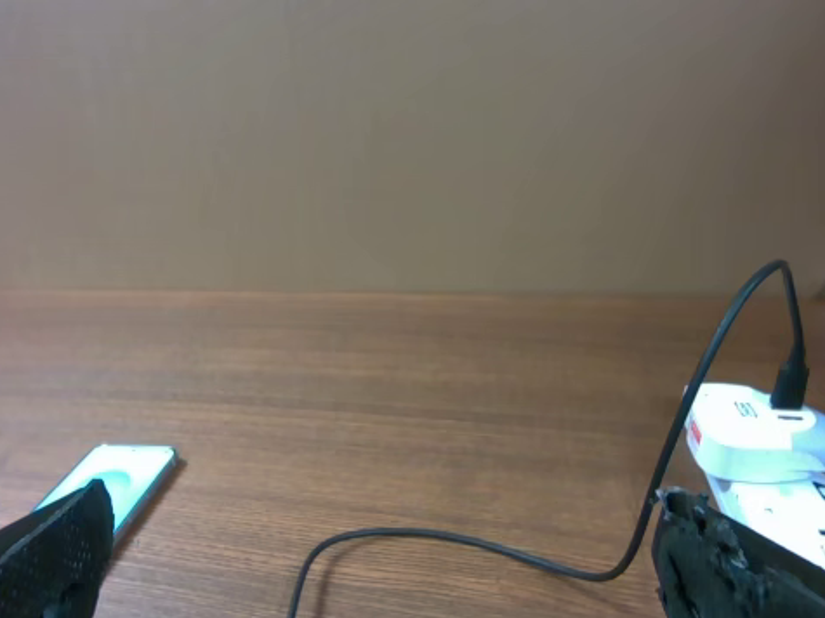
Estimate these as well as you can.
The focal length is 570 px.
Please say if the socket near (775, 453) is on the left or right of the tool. right
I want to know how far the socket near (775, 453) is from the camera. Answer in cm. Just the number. 30.2
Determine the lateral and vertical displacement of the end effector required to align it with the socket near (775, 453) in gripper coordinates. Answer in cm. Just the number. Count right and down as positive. 21.0, 12.5
